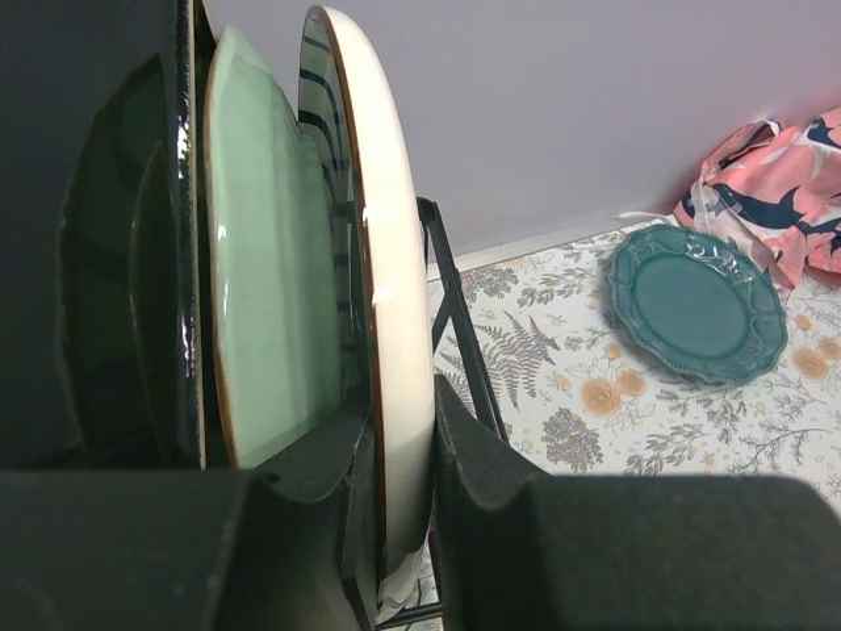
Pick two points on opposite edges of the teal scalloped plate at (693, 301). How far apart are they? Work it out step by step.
Real size ≈ 20.3 cm
Edge pixels: (620, 244), (776, 365)
Size in the image = sqrt((776 - 620)^2 + (365 - 244)^2) = 197 px
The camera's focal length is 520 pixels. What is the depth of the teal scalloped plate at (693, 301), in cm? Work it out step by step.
Depth = focal length * real size / size in the image = 520 * 20.3 / 197 = 53.6 cm
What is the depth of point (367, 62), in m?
0.12
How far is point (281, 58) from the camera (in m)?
0.32
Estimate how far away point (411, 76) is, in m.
0.37
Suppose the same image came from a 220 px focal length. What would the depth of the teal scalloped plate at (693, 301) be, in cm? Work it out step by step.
Depth = focal length * real size / size in the image = 220 * 20.3 / 197 = 22.7 cm
